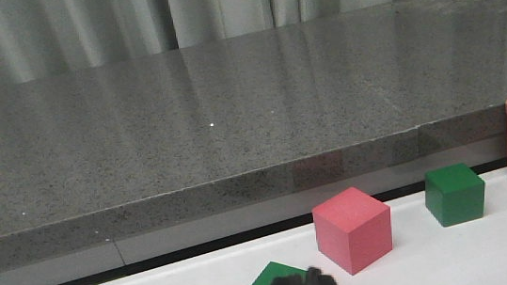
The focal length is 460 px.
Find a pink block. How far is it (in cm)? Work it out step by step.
Pixel: (352, 222)
Opposite edges: (334, 197), (375, 260)
Span in pixels = sqrt((375 - 334)**2 + (260 - 197)**2) = 75 px
True span ~ 8.2 cm
Distance from the camera = focal length * true span / span in pixels = 460 * 8.2 / 75 = 50.3 cm
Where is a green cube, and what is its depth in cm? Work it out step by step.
Pixel: (454, 189)
Opposite edges: (425, 202), (483, 186)
Span in pixels = sqrt((483 - 425)**2 + (202 - 186)**2) = 60 px
True span ~ 6.9 cm
Distance from the camera = focal length * true span / span in pixels = 460 * 6.9 / 60 = 52.9 cm
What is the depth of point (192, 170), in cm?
53.6
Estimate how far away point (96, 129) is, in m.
0.69
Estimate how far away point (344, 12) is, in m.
1.07
